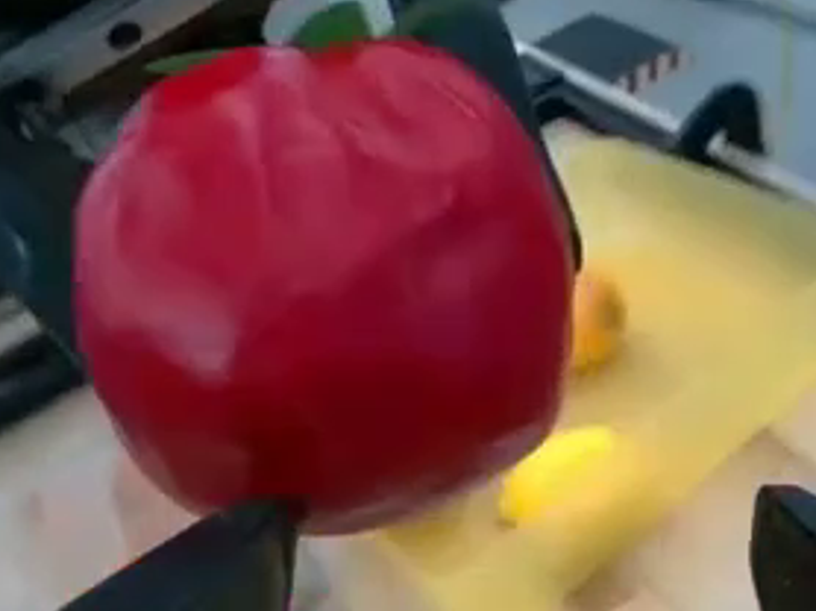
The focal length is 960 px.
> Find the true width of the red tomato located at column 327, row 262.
~5.9 cm
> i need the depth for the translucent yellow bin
~52.2 cm
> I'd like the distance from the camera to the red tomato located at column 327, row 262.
~10.3 cm
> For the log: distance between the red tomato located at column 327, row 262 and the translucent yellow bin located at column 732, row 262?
~45.6 cm
